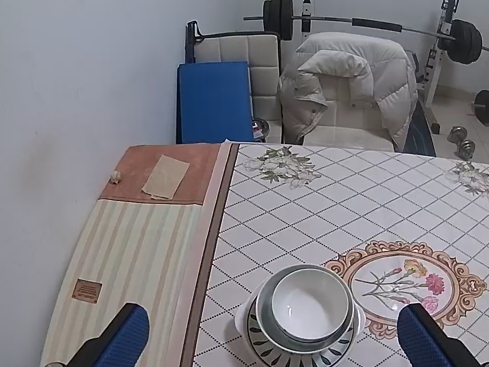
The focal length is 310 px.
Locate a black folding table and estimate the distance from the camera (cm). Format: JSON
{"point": null, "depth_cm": null}
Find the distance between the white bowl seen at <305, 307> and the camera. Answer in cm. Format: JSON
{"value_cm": 46.1}
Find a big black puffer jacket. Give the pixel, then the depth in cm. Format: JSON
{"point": null, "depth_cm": null}
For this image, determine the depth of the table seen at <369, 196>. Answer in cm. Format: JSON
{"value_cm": 71.0}
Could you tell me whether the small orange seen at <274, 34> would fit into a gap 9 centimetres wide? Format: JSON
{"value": null}
